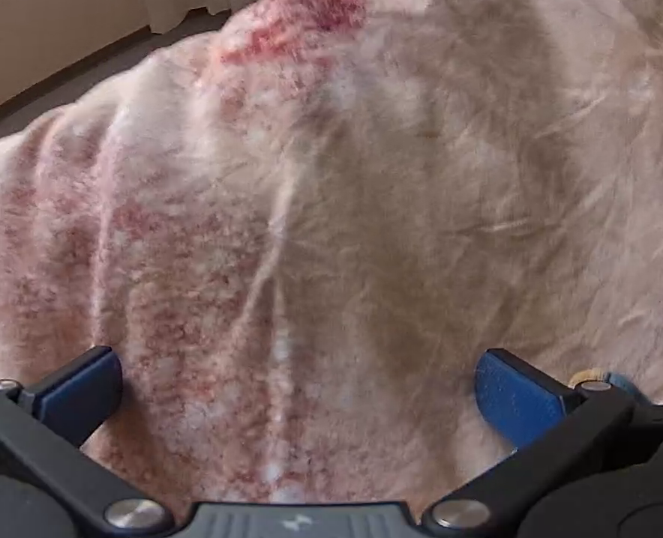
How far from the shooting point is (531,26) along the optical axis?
183 millimetres

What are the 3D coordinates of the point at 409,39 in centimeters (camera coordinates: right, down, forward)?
(2.8, -8.0, 18.3)

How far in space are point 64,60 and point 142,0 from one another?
24.6 centimetres

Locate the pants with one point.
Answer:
(622, 384)

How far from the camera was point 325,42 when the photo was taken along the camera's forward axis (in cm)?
18.6

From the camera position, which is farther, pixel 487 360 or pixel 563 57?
pixel 563 57

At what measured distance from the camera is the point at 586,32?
0.176 metres

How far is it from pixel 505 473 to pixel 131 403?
0.333ft

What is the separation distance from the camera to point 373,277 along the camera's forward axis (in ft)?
0.499

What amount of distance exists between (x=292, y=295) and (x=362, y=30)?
102 millimetres

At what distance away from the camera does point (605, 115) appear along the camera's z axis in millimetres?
167

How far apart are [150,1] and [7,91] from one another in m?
0.424

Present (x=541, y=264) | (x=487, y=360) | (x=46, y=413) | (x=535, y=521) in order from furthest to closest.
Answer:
(x=541, y=264) > (x=487, y=360) > (x=46, y=413) > (x=535, y=521)

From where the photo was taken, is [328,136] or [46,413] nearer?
[46,413]

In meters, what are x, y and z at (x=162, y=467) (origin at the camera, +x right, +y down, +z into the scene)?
(-0.042, 0.051, 0.132)

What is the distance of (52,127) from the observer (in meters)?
0.198

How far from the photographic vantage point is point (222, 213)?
0.525 feet

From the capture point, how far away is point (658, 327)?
0.144 meters
